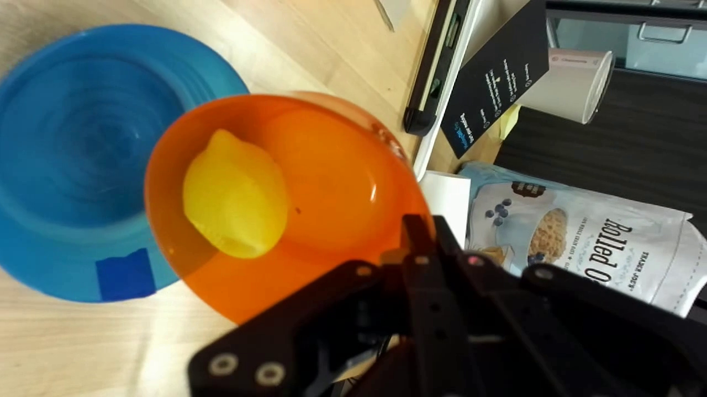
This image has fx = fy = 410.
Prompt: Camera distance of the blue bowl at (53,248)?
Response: about 192 millimeters

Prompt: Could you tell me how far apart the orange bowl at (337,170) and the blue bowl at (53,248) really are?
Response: about 139 millimeters

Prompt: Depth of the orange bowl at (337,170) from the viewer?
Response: about 188 millimeters

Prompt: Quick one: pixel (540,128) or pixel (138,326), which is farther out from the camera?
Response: pixel (540,128)

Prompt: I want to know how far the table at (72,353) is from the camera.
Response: about 222 millimeters

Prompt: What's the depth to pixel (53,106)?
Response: about 175 millimeters

